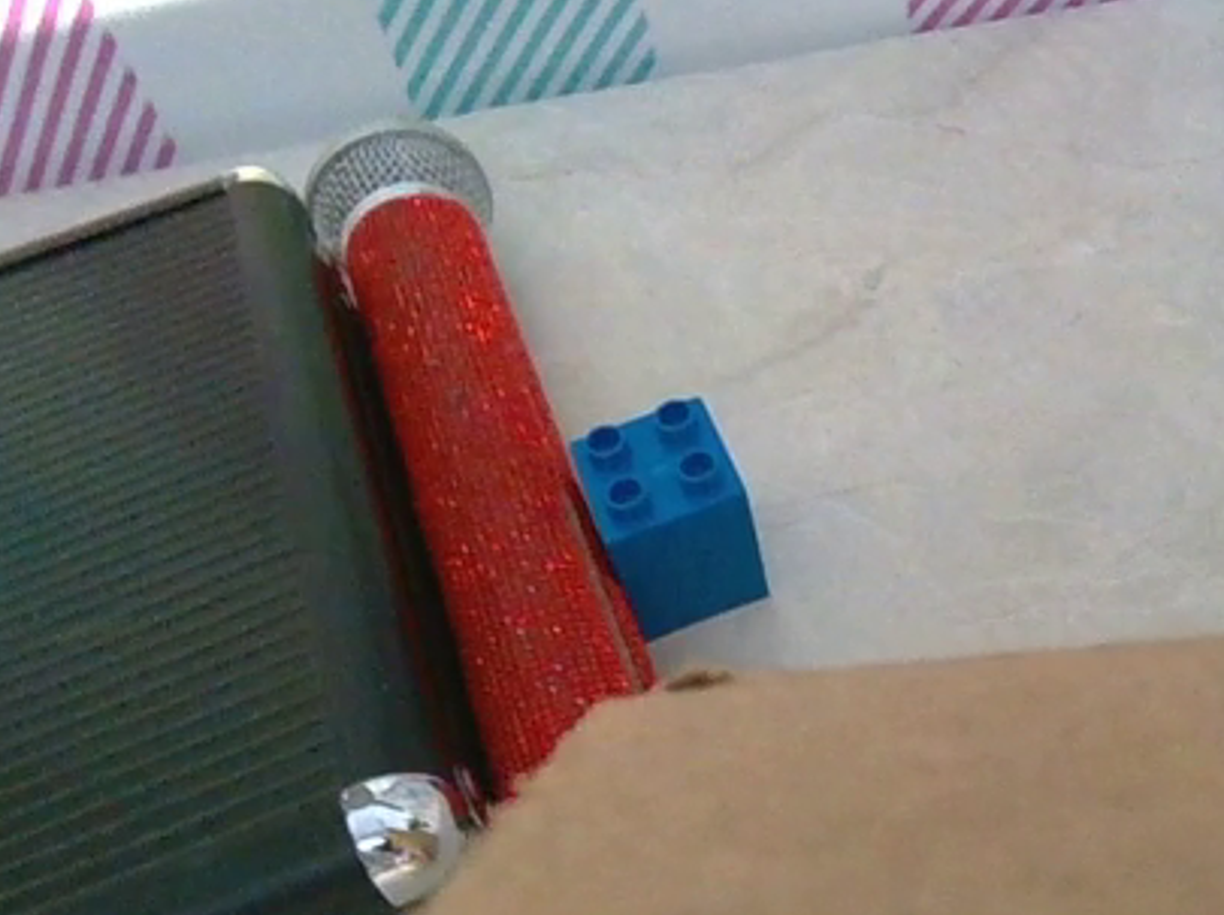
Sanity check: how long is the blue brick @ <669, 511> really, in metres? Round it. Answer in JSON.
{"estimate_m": 0.05}
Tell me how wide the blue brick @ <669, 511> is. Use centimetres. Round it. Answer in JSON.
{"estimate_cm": 3}
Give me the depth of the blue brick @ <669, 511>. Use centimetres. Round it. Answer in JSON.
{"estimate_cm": 25}
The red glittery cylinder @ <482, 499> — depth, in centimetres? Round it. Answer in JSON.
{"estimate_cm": 25}
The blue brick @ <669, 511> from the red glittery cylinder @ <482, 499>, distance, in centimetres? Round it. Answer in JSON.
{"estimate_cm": 4}
